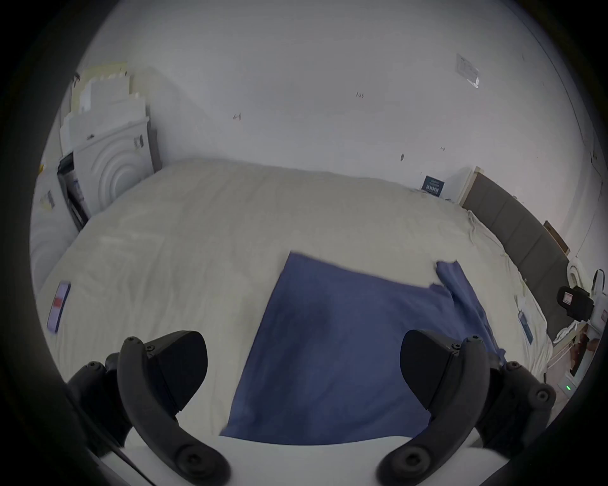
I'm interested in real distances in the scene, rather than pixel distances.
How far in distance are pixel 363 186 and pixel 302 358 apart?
816 mm

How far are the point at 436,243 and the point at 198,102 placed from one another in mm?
1394

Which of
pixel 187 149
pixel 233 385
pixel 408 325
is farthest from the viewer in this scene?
pixel 187 149

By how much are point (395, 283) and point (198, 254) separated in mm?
477

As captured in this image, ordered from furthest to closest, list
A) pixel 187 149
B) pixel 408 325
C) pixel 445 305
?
1. pixel 187 149
2. pixel 445 305
3. pixel 408 325

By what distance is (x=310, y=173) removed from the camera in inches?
35.07

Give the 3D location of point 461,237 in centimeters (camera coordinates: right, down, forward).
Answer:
(71.9, -2.9, 61.5)

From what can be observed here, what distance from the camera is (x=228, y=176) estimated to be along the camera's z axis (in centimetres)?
73.2

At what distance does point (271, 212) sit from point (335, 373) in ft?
1.52

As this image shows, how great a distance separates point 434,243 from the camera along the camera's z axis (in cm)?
54.8

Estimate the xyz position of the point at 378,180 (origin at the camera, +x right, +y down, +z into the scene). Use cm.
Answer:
(43.5, -37.4, 96.5)

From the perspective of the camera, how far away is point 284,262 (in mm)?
402

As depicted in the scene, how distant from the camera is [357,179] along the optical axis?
919 mm

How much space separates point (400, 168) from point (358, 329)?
1033 millimetres

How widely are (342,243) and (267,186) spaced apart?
0.41 m

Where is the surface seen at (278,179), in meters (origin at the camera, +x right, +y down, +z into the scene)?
(-0.117, -0.289, 0.770)

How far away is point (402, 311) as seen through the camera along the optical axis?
1.064ft

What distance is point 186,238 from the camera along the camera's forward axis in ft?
1.34

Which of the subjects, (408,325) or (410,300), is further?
(410,300)

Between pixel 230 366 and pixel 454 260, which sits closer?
pixel 230 366

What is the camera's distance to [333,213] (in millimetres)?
590

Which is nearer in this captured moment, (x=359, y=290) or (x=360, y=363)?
(x=360, y=363)

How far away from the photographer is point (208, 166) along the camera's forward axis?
0.82m
